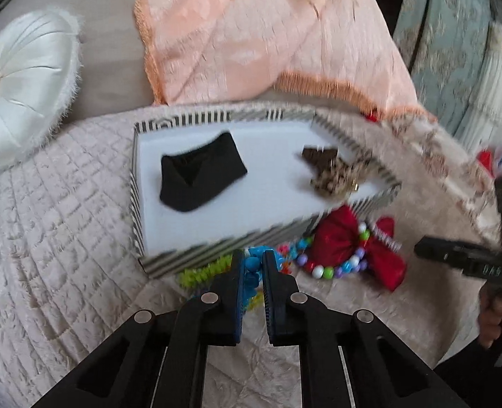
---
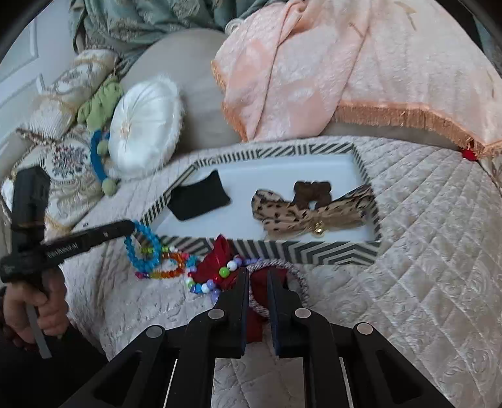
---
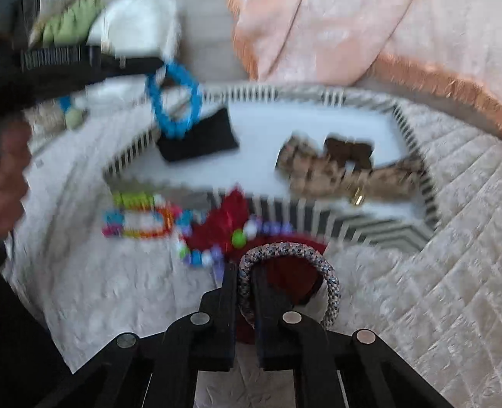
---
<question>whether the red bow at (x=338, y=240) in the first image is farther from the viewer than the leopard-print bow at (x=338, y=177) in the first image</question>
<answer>no</answer>
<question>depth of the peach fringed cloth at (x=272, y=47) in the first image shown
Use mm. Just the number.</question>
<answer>384</answer>
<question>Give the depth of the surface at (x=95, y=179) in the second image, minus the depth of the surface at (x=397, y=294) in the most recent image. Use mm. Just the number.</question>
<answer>467</answer>
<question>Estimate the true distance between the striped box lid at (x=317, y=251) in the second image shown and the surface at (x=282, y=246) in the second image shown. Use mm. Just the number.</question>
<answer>34</answer>
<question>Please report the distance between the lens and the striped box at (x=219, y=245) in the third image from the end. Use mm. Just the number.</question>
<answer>155</answer>
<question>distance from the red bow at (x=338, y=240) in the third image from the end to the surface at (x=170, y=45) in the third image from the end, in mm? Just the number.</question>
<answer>448</answer>
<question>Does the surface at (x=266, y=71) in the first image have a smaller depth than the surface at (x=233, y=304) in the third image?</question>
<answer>no</answer>
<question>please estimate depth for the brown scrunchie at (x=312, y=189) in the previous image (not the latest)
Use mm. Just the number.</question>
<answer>247</answer>
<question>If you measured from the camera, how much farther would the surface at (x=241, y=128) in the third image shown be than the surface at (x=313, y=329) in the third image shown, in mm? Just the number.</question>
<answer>244</answer>
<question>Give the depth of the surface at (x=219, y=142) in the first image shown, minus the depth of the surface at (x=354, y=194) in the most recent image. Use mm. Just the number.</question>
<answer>35</answer>
